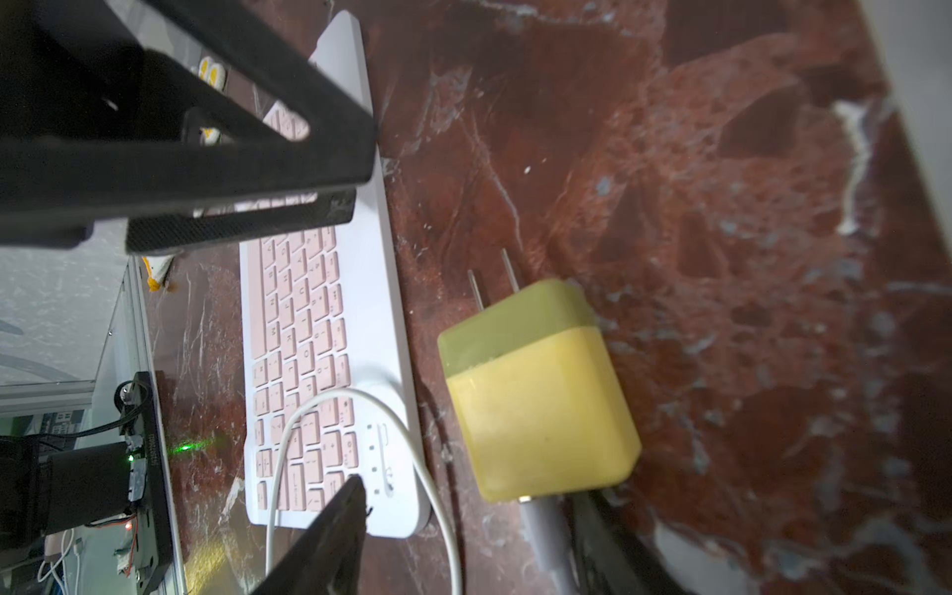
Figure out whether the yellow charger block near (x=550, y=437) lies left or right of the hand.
right
